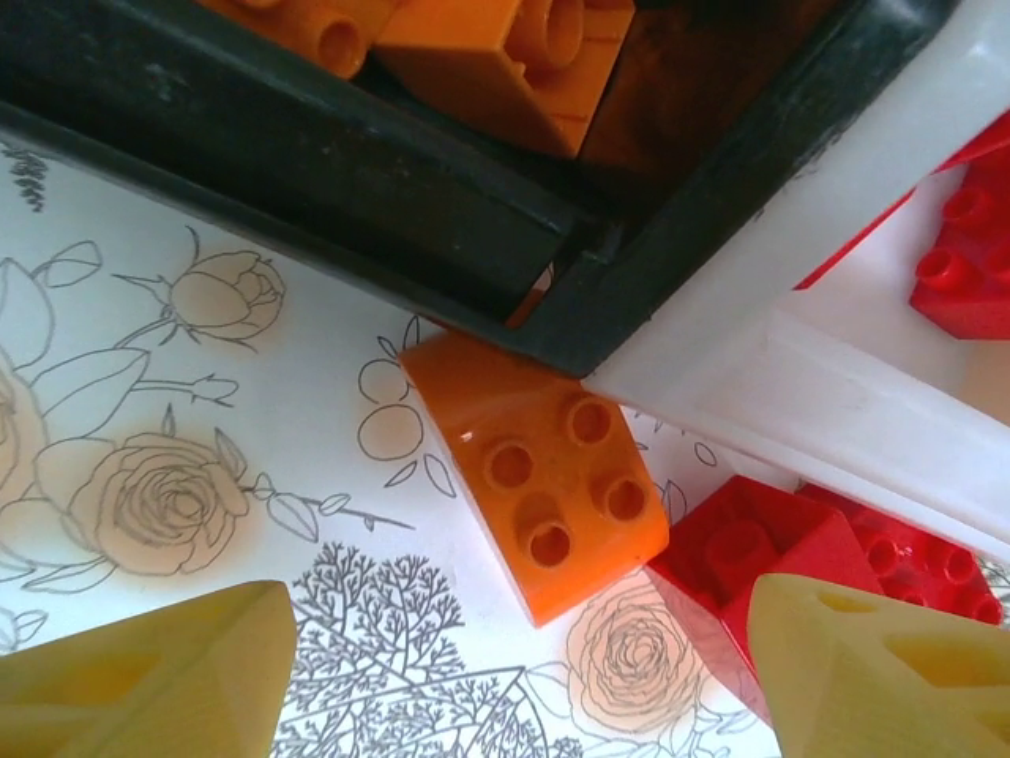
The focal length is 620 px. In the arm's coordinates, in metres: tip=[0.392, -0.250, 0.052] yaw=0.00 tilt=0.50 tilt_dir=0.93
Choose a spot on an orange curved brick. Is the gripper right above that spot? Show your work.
Orange curved brick: pixel (545, 454)
Going straight down, the gripper lands at: (475, 546)
Offset right in the picture ≈ 0.010 m
Offset up in the picture ≈ 0.020 m
Picture right, in the arm's axes = (cos(yaw), sin(yaw)) = (cos(0.00), sin(0.00)) = (1.000, 0.000)
Picture up, in the arm's axes = (-sin(yaw), cos(yaw)) = (0.000, 1.000)
Move = offset right * picture right + offset up * picture up = 0.010 * (1.000, 0.000) + 0.020 * (0.000, 1.000) = (0.010, 0.020) m
Target = tip + move = (0.392, -0.250) + (0.010, 0.020) = (0.402, -0.230) m
Distance to move = sqrt(0.010^2 + 0.020^2) = 0.022 m
Lined up (within 0.02 m)? 0.022 >= 0.02, so no
